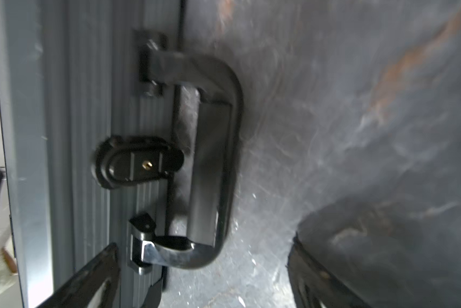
Can you tell how far the latch @ <137, 160> is from the camera in mm? A rough figure will do.
118 mm
Say the move that gets the fingers lined up with the latch @ <137, 160>. (Unit: mm) A rough figure will do.
48 mm left, then 28 mm up
